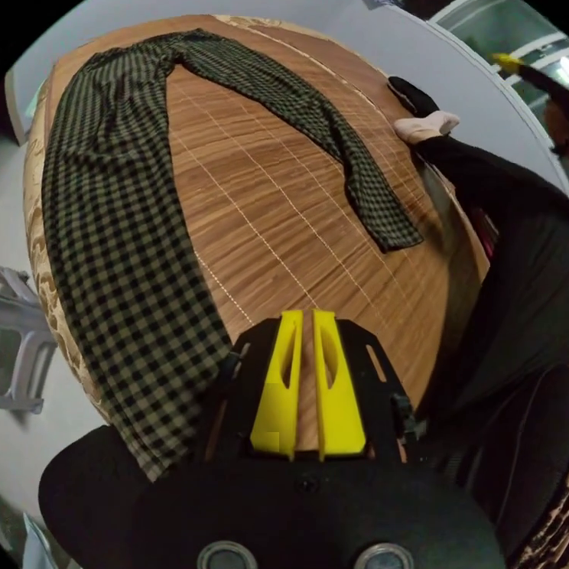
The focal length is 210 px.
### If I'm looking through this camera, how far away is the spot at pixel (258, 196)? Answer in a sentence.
The z-distance from the camera to the spot at pixel (258, 196) is 31.0 cm.

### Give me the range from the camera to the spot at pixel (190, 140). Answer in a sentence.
The spot at pixel (190, 140) has a depth from the camera of 30.3 cm.

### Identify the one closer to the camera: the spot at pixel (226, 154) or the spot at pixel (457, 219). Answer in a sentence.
Out of the spot at pixel (226, 154) and the spot at pixel (457, 219), closest to the camera is the spot at pixel (226, 154).

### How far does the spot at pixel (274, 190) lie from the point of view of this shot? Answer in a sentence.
By my estimate, the spot at pixel (274, 190) is 32.4 cm from the camera.

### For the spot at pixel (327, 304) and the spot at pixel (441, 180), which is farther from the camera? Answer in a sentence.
Of the spot at pixel (327, 304) and the spot at pixel (441, 180), the more remote from the camera is the spot at pixel (441, 180).

